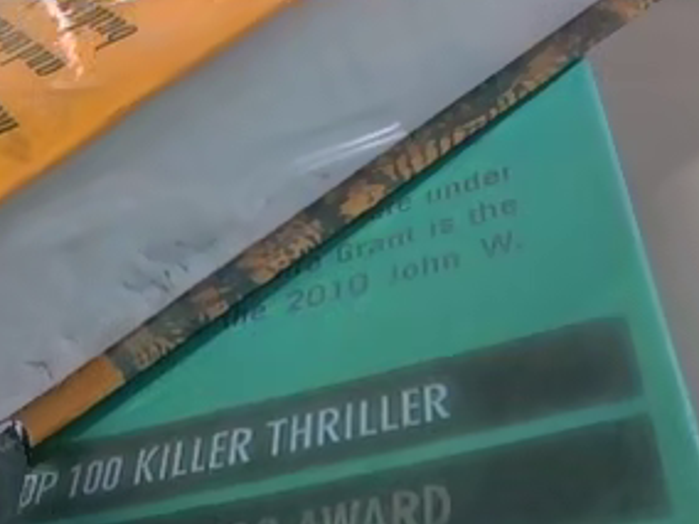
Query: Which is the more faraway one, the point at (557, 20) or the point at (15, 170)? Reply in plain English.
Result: The farther one is the point at (557, 20).
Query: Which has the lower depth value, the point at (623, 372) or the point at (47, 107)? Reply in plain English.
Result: That would be the point at (623, 372).
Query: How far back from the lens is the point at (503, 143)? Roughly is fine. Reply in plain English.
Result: That's 12 centimetres.
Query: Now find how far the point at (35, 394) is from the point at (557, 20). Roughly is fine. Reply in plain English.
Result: Straight line: 8 centimetres.
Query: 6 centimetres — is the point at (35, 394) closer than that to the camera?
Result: no
